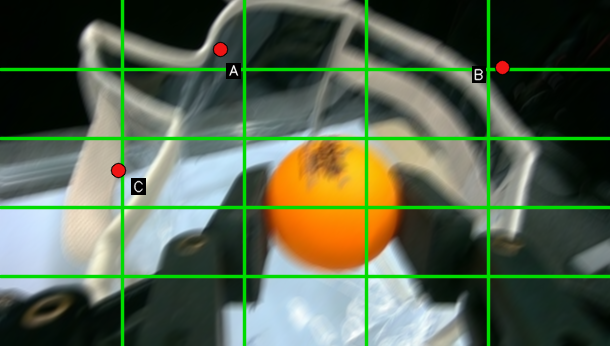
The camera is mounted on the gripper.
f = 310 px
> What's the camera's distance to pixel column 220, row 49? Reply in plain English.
The camera depth at pixel column 220, row 49 is 24.0 centimeters.
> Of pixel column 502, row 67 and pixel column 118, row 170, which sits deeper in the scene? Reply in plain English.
As for pixel column 502, row 67 and pixel column 118, row 170, the farther away is pixel column 502, row 67.
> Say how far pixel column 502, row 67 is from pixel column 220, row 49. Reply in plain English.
From pixel column 502, row 67 to pixel column 220, row 49 it is 141.3 centimeters.
